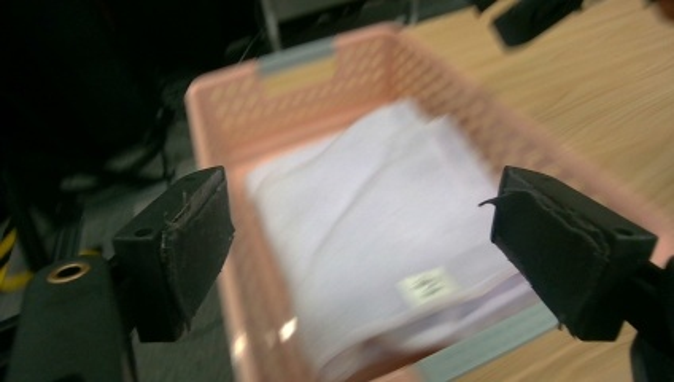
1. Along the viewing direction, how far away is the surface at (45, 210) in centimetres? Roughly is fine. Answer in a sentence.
The depth is 116 centimetres.
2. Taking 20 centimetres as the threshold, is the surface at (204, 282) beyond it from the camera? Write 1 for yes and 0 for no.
0
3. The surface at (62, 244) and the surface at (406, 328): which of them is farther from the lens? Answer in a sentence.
The surface at (62, 244) is more distant.
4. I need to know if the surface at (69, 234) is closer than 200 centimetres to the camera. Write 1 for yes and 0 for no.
1
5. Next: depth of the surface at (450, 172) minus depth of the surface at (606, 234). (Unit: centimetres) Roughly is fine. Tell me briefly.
19 centimetres more distance.
